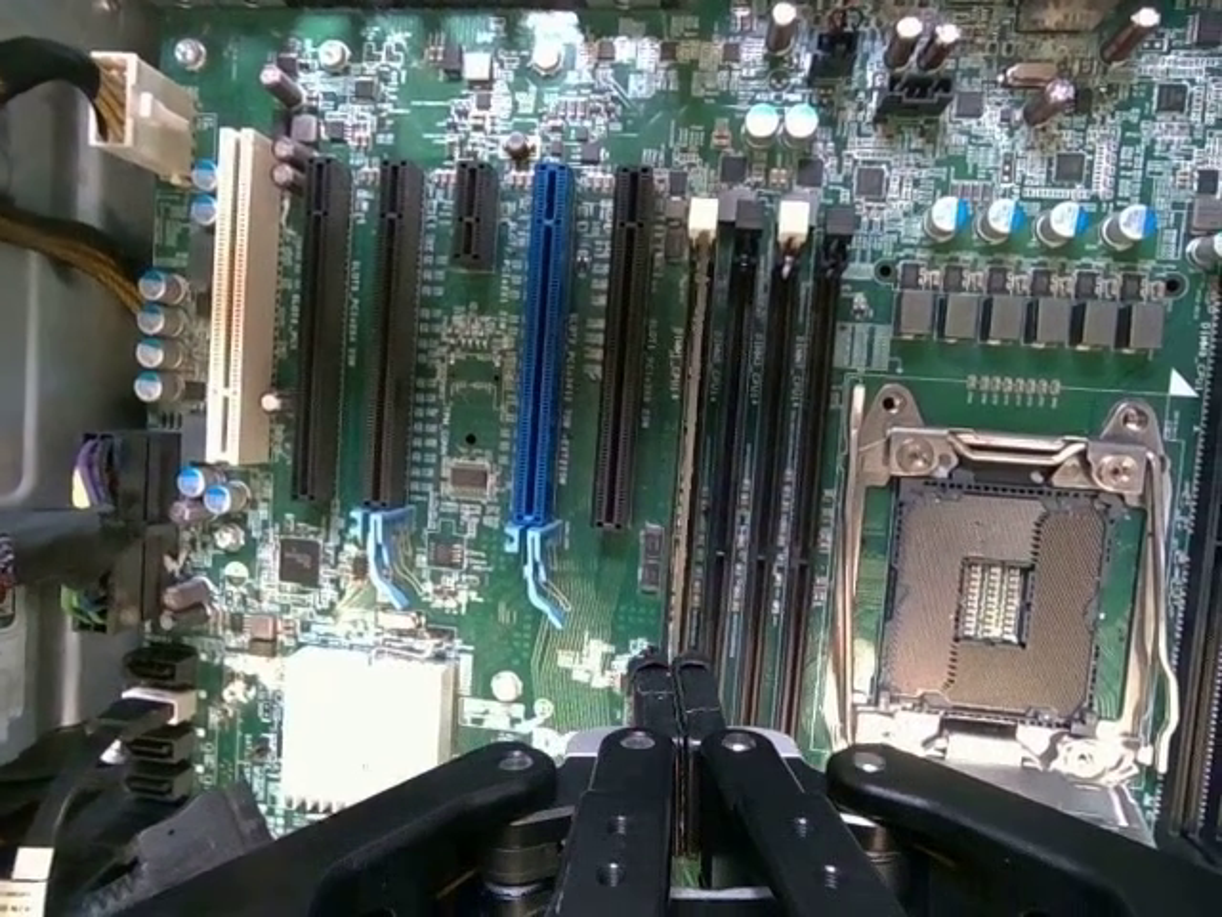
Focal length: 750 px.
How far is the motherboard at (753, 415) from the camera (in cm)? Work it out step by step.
Actual size ≈ 27.2 cm
Edges: (151, 411), (1201, 418)
Apparent size = √((1201 - 151)² + (418 - 411)²) = 1050 px
Depth = focal length × actual size / apparent size = 750 × 27.2 / 1050 = 19.4 cm
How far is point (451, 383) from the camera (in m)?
0.201
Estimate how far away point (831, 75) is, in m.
0.183
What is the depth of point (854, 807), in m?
0.098
